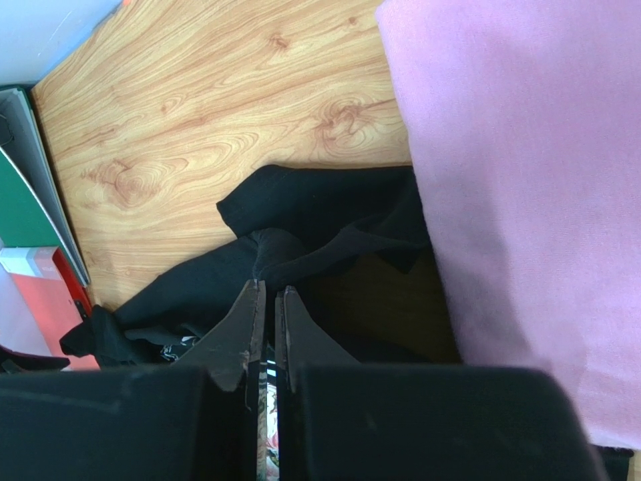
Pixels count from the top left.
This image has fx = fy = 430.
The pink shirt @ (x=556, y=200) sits 0.17 m from the camera.
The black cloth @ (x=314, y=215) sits 0.30 m from the camera.
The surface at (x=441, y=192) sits 0.20 m from the camera.
